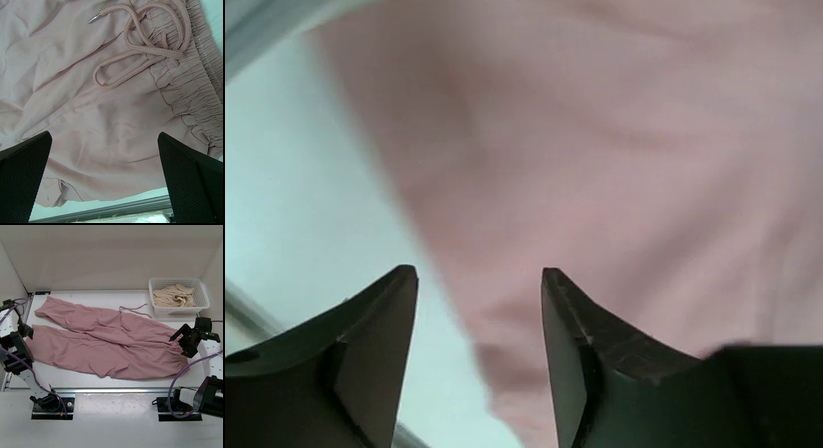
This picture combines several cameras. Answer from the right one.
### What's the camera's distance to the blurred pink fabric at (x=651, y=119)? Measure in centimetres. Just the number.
21.0

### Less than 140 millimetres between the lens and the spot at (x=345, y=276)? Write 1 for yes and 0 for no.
0

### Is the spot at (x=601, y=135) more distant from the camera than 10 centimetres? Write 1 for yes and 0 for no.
1

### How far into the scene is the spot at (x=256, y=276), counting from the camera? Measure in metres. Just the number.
0.283

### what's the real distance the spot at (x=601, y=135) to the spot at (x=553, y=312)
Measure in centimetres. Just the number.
12.7

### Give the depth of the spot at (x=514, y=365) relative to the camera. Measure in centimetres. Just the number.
32.5

